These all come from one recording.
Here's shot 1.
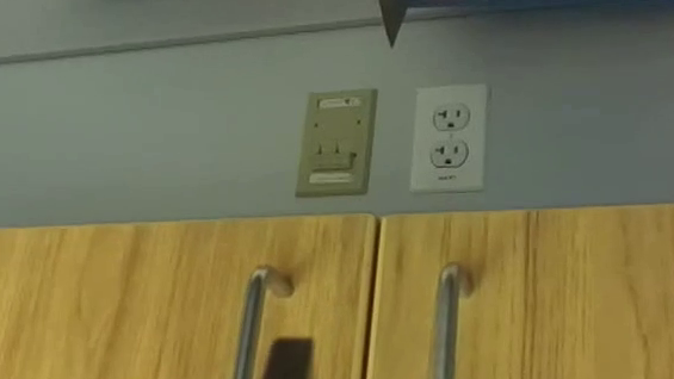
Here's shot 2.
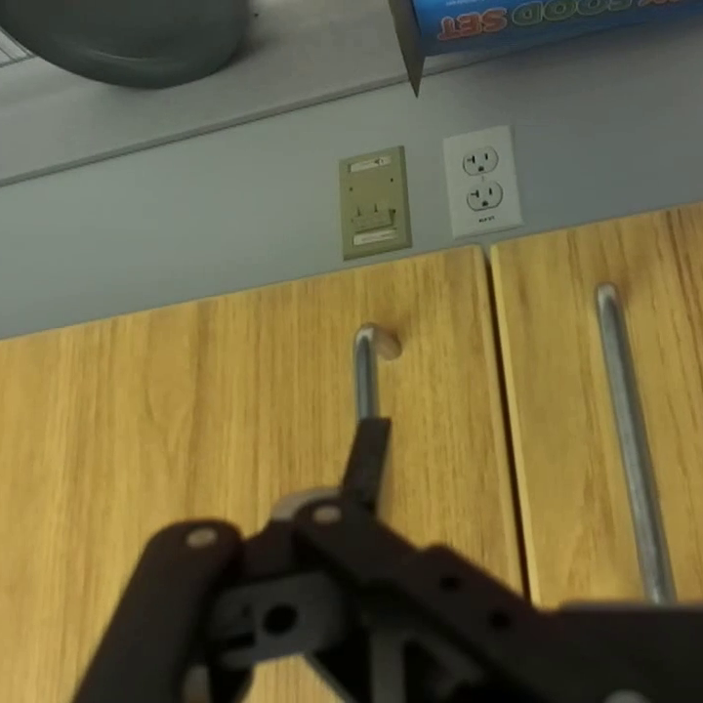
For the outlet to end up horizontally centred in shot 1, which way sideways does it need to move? left
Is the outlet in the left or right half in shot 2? right
